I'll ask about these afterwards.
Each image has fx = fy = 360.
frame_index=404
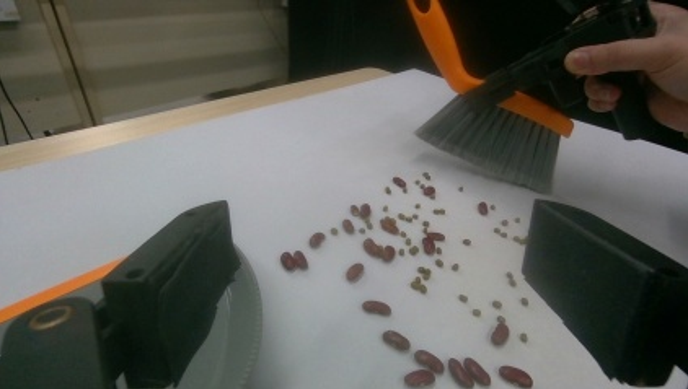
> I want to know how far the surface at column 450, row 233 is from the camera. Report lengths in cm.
28.6 cm
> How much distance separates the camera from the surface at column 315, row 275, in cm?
23.8 cm
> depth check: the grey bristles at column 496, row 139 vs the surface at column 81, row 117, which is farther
the surface at column 81, row 117
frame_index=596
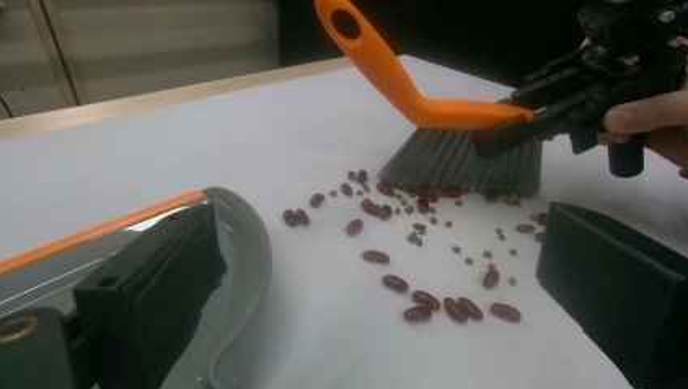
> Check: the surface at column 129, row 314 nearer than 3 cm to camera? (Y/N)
N
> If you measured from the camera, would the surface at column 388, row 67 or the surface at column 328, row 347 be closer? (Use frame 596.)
the surface at column 328, row 347
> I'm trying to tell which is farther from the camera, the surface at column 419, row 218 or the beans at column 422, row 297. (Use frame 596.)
the surface at column 419, row 218
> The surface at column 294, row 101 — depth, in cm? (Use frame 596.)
43.8 cm
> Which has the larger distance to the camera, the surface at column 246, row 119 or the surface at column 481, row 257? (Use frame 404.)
the surface at column 246, row 119
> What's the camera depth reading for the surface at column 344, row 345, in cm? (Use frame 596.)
18.0 cm
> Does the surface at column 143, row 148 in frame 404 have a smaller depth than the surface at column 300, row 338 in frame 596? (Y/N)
N
